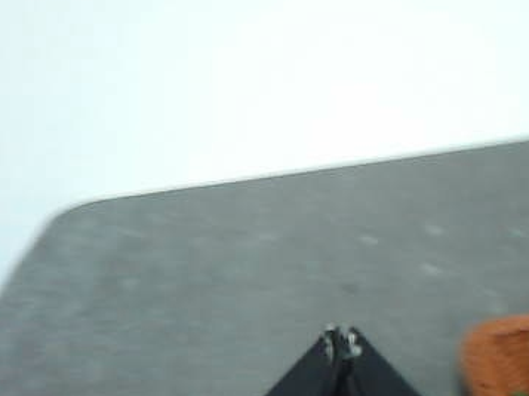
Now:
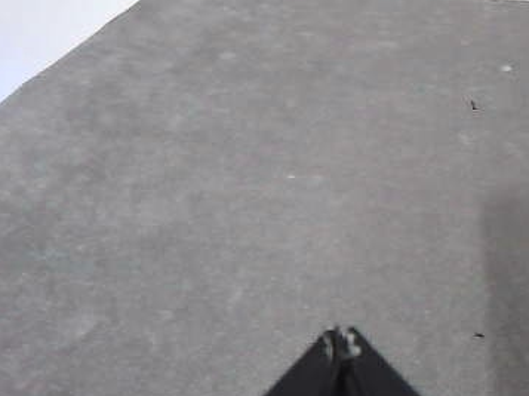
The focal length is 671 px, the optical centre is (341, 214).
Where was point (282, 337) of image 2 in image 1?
out of view
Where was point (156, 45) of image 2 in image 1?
[61, 285]
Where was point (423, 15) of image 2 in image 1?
[293, 197]
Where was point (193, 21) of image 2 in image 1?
[91, 249]
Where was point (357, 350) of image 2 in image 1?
on the gripper
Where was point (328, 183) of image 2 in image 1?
out of view
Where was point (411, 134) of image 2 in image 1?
[300, 333]
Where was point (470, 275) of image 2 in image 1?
out of view
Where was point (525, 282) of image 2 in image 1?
out of view
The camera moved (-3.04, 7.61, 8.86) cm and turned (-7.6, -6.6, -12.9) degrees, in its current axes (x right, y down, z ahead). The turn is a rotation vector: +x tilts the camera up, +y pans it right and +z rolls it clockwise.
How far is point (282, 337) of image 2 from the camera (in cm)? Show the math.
Match in image 1: out of view, so can't triangulate
Estimated depth ≈ 29.8 cm
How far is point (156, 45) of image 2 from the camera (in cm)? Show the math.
Match in image 1: (61, 285)
Lens distortion: small
Corrected for the turn = (61, 285) rotated by (7.6, 6.6, 12.9) degrees = (149, 142)
Shift in y = 142 - 45 = 97 px
Pixels from centre = 142 - 214 = -72 px
Depth = (focal length · move down - pixels from centre · move ahead) / shift = (671 · 7.61 - (-72) · 8.86) / 97 = (5106.31 - (-637.92)) / 97 = 5744.23 / 97 = 59.2 cm
